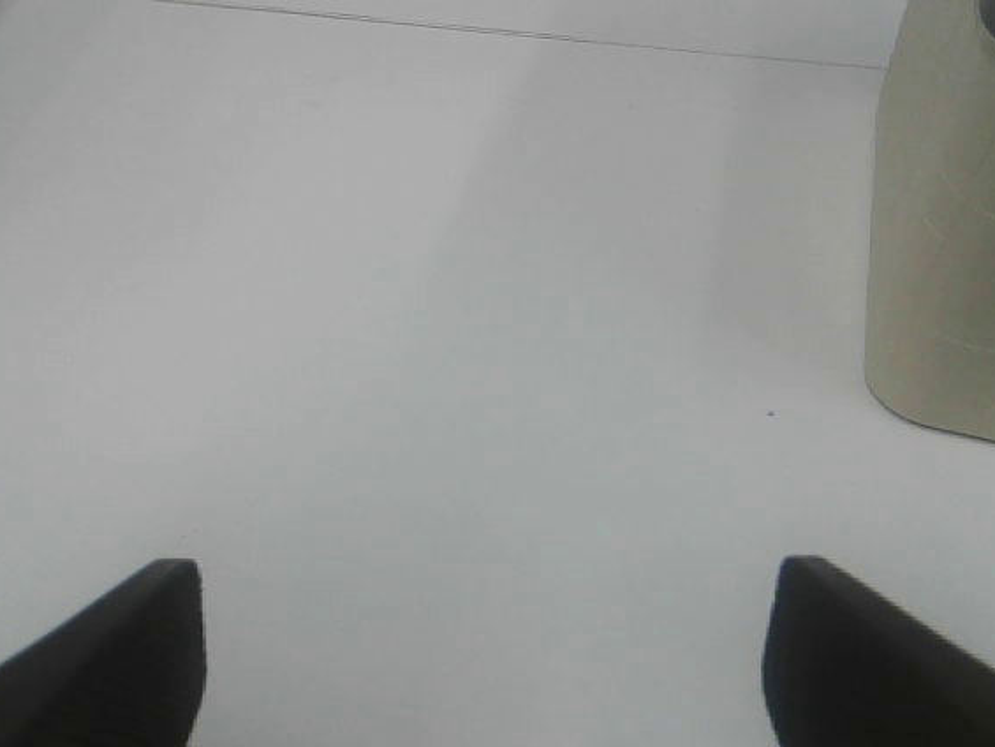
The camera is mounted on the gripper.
**Measure the sideways offset of the beige container @ (x=960, y=228) from the jaws.
A: left by 0.200 meters
B: right by 0.200 meters**
B

**Tool tip moves 0.57 meters along its heading. Still short of the beige container @ (x=960, y=228) afterwards?
A: No
B: Yes**
A

